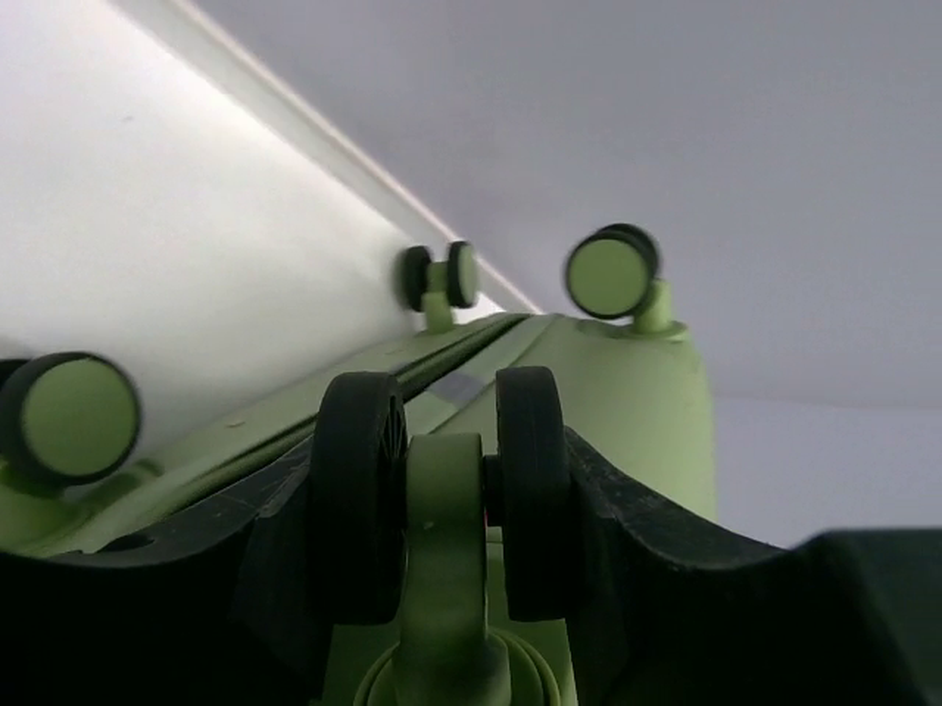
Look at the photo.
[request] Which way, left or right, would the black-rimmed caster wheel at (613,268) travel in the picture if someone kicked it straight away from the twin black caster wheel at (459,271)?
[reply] right
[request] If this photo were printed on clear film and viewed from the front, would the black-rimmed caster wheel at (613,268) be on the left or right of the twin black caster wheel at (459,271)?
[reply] right
